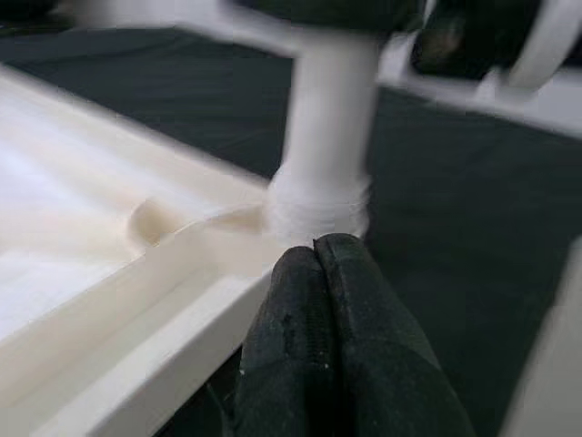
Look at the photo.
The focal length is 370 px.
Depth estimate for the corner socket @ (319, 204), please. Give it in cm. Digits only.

17.2

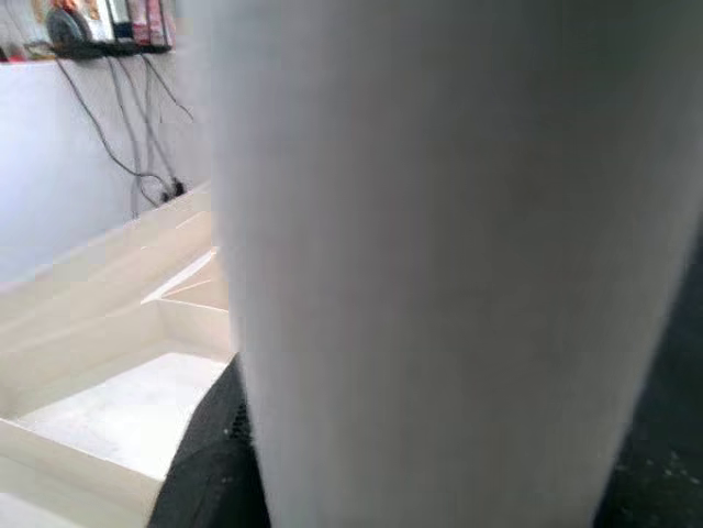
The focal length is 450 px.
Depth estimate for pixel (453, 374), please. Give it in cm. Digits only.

5.1

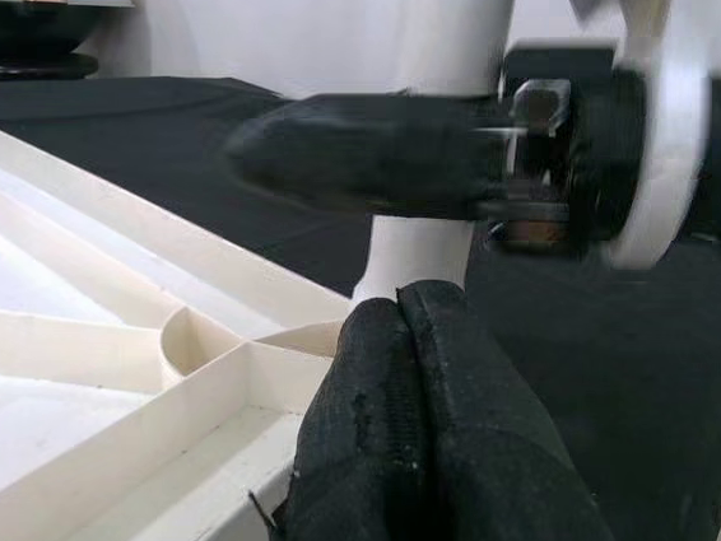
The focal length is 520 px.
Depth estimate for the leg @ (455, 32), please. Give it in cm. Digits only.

13.7

